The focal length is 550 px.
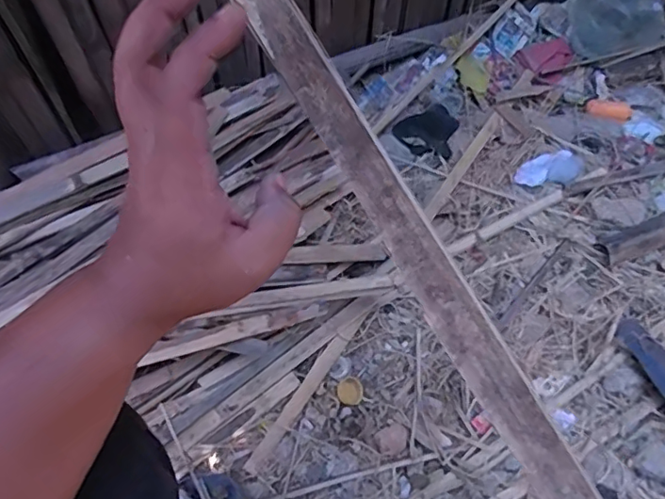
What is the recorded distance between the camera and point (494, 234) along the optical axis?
91.4cm

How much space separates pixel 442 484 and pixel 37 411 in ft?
1.866

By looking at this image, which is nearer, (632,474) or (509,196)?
(632,474)

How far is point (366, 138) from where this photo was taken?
299mm

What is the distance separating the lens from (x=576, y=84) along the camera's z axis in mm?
1089

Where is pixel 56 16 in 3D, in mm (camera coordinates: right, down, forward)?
(-384, -325, 766)

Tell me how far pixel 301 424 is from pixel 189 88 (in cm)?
61.6

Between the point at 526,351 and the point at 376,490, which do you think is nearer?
the point at 376,490

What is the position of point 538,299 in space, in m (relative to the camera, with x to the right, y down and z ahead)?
(0.320, 0.078, 0.855)

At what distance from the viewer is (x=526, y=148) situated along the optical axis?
40.10 inches

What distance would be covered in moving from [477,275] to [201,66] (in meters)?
0.702

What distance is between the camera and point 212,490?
0.732 metres

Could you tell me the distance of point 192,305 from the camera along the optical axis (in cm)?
28.1

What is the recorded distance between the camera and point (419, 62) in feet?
3.727

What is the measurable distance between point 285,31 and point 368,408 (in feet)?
1.976

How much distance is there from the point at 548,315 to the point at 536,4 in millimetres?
721

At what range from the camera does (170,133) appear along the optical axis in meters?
0.243

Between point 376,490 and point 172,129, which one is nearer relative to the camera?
point 172,129

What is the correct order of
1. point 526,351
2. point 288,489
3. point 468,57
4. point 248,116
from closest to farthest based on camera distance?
point 288,489 → point 526,351 → point 248,116 → point 468,57

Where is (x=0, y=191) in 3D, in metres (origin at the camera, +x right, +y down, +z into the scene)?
(-0.517, -0.090, 0.856)

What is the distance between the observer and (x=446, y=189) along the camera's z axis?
941 millimetres

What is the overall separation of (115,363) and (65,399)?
1.23 inches

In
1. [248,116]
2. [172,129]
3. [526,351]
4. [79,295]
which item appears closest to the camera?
[172,129]
